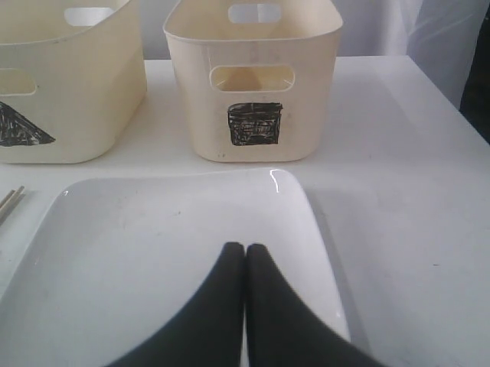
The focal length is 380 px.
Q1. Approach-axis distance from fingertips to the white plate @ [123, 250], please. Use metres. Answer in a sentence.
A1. The fingertips would come level with the white plate after a forward move of 0.196m.

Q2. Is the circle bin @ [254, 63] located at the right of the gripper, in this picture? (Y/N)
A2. Y.

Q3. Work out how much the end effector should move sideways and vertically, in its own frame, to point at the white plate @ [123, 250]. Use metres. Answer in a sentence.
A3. The alignment correction needed for the white plate @ [123, 250] in the gripper frame is 0.107m left and 0.119m down.

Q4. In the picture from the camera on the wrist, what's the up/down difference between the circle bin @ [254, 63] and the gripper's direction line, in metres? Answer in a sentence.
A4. In the gripper frame, the vertical correction needed to align with the circle bin @ [254, 63] is 0.041m up.

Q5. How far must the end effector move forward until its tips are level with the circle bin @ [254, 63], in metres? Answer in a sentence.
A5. To be level with the circle bin @ [254, 63], the gripper must still advance 0.248m.

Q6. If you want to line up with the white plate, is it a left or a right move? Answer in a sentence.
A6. Measured against the claw, the white plate lies left.

